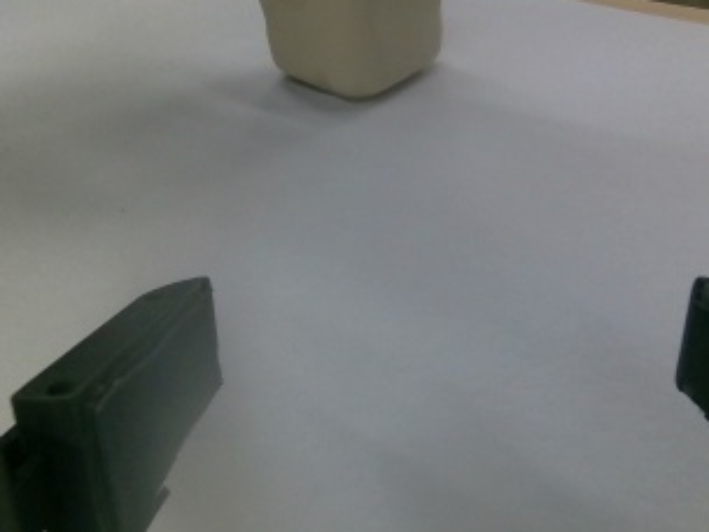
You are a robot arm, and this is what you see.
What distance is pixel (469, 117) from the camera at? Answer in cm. 25.3cm
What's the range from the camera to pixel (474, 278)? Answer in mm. 174mm
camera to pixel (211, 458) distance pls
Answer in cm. 13.7cm
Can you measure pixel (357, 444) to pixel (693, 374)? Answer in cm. 8.3cm
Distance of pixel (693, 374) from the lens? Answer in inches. 3.3in
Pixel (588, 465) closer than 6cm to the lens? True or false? false
